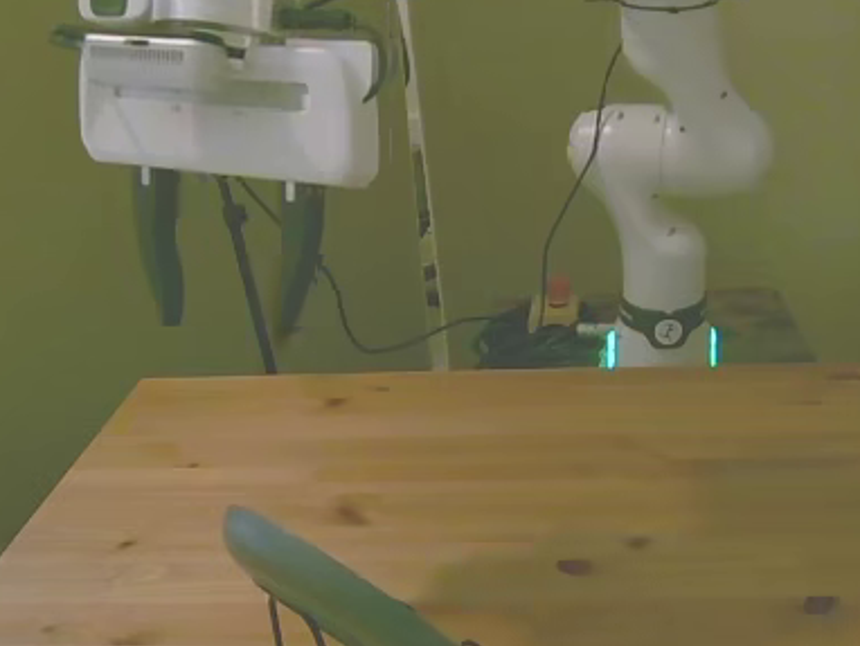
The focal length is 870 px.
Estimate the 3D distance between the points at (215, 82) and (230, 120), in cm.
2.5
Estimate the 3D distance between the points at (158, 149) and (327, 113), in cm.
12.3
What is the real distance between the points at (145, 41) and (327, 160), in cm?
13.4
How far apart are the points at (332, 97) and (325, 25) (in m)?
0.045
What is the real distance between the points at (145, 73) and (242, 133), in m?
0.080
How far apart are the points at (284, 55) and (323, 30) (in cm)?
2.7
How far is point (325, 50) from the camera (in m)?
0.483
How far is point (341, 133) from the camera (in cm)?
49.0
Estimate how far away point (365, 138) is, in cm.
50.4
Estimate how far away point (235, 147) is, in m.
0.516
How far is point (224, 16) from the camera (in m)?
0.481
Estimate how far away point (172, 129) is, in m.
0.529
